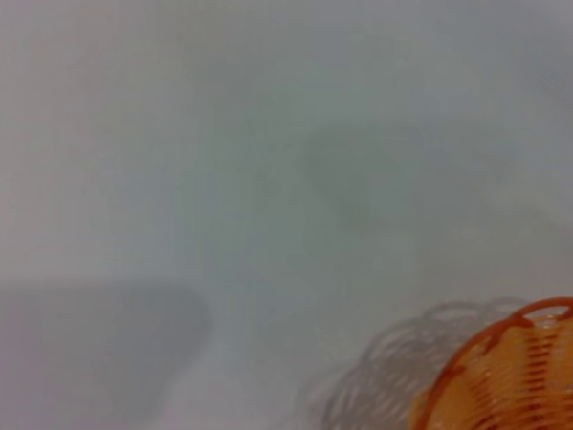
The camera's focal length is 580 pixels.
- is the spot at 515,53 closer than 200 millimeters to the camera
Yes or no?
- no
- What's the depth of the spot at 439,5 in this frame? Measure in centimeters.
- around 33.0 centimeters
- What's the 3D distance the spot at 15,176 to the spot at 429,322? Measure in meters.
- around 0.196 meters
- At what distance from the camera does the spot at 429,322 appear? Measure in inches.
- around 10.4 inches
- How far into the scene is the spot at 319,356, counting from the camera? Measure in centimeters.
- around 25.1 centimeters
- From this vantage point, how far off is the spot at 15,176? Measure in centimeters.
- around 25.9 centimeters
